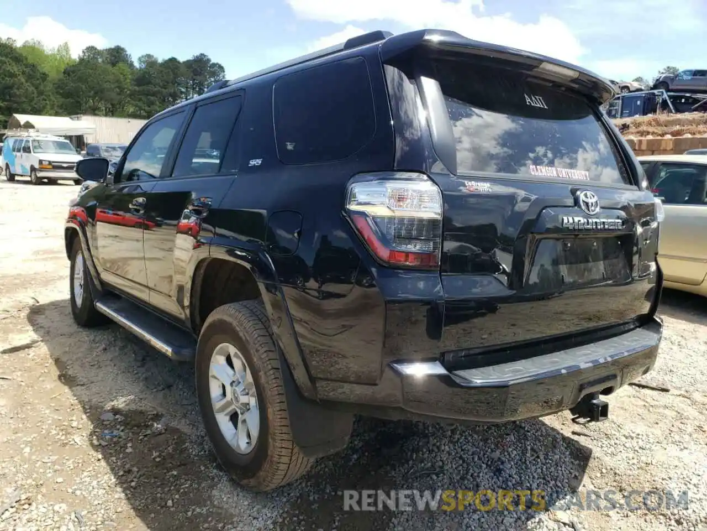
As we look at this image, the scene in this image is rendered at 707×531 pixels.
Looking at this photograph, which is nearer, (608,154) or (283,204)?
(283,204)

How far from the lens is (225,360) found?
106 inches

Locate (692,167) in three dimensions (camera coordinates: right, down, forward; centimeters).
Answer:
(369, -106, 577)

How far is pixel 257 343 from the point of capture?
2342mm

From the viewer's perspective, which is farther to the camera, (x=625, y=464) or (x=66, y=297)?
(x=66, y=297)

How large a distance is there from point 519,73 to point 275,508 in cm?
229

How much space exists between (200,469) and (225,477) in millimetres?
168

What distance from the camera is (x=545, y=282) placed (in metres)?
2.14

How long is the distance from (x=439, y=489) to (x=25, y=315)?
472 cm

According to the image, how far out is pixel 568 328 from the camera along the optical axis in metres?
2.28

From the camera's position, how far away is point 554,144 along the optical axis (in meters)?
2.45

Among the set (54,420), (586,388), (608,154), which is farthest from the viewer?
(54,420)

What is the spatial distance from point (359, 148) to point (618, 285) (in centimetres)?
137

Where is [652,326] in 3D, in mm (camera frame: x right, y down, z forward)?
(1524, 309, 2707)

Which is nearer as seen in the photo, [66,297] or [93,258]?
[93,258]

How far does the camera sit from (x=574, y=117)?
8.69 feet

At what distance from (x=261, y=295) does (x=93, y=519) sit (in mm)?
1286

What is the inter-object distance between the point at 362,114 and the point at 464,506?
188cm

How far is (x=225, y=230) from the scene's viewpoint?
2.60m

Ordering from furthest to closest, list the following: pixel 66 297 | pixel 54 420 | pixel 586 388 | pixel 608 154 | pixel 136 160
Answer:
pixel 66 297
pixel 136 160
pixel 54 420
pixel 608 154
pixel 586 388

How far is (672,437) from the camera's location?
317 cm

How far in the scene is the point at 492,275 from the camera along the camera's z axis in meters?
2.01

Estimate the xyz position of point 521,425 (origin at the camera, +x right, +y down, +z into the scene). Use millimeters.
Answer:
(1026, 972, 3236)
